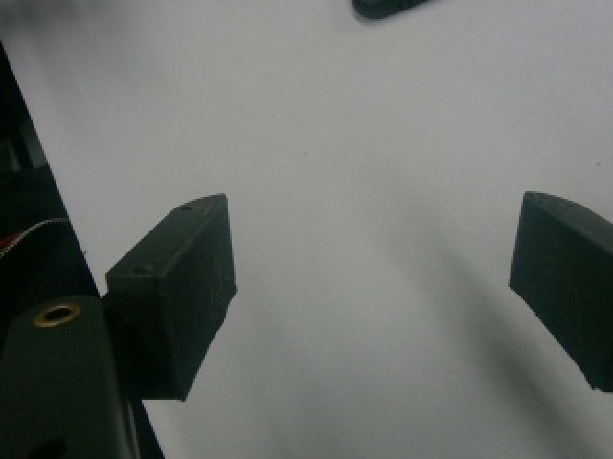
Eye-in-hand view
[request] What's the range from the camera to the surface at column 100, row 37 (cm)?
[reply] around 28 cm
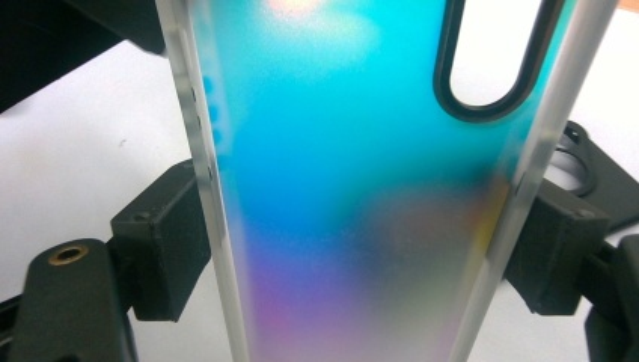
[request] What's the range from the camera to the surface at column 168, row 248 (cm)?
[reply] around 7 cm
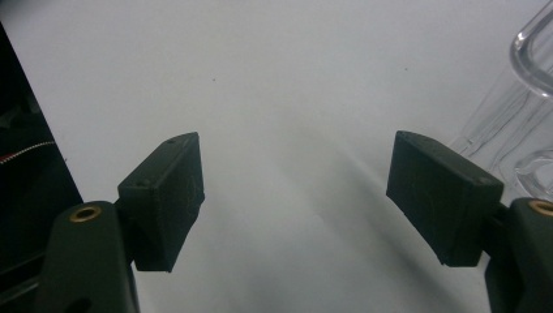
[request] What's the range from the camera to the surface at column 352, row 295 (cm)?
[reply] around 12 cm
